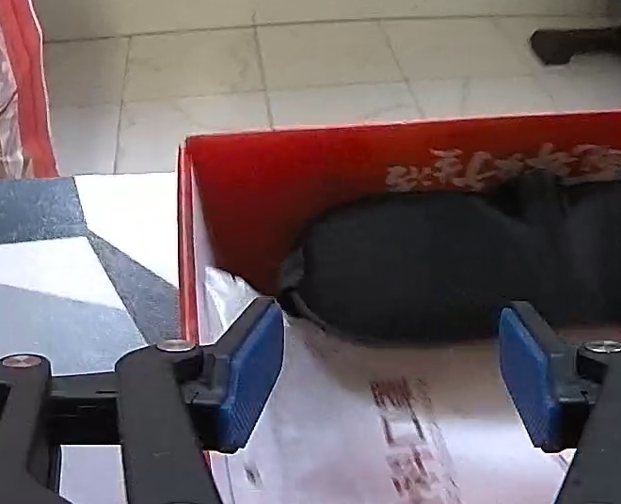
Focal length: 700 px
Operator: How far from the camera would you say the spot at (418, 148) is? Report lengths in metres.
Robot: 0.320 m
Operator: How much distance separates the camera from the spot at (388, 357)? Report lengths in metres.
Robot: 0.275 m
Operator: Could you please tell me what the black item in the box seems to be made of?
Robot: Soft, padded fabric
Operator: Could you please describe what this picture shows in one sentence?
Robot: A gripper with two blue-padded fingers is held over an open red box containing a soft black padded item and a white plastic-like package with red printed characters.
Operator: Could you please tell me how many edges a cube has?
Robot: A cube has twelve edges.
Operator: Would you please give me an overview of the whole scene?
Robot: An open red box sits on a surface with a grey and white geometric pattern, and it holds a black padded item along with a pale package printed with red characters. Two black gripper fingers with blue pads reach in from the bottom of the view. Behind the box there is a light tiled floor, with something red at the left edge and a dark object at the upper right.
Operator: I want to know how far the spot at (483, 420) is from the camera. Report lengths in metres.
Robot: 0.256 m
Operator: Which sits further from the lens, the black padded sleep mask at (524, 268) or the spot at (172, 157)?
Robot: The spot at (172, 157)
